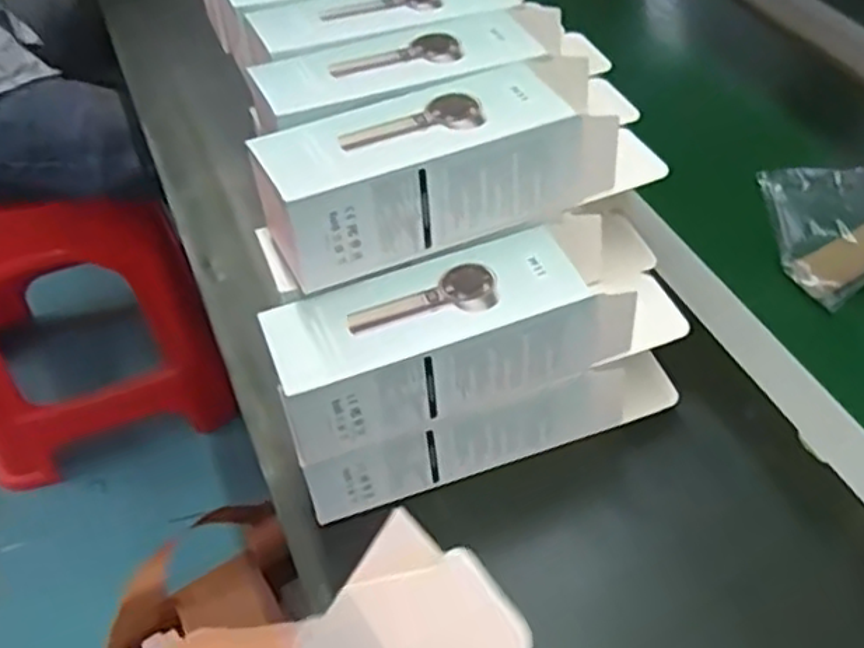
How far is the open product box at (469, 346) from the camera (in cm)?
44.1
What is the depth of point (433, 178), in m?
0.413
